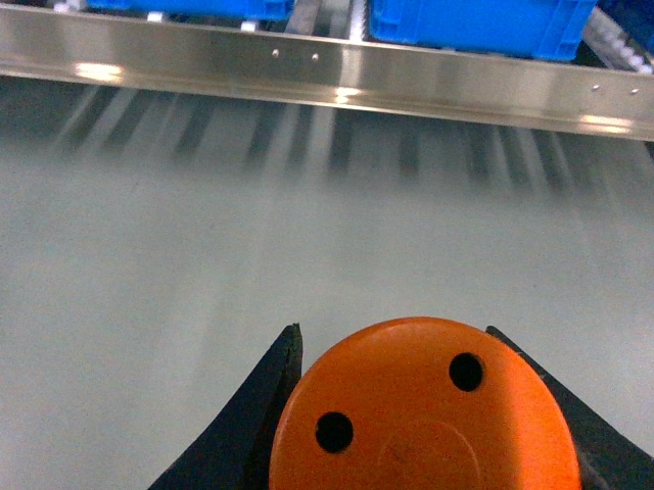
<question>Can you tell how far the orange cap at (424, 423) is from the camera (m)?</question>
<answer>0.062 meters or so.</answer>
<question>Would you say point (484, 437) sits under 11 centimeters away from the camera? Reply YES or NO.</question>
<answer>YES</answer>
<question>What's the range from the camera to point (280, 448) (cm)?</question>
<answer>The depth is 6.0 centimeters.</answer>
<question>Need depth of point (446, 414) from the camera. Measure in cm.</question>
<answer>Point (446, 414) sits about 6.2 centimeters away.</answer>
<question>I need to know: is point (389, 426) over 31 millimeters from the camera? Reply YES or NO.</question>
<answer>YES</answer>
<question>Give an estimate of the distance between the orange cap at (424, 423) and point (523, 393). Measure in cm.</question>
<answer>Approximately 1.7 centimeters.</answer>
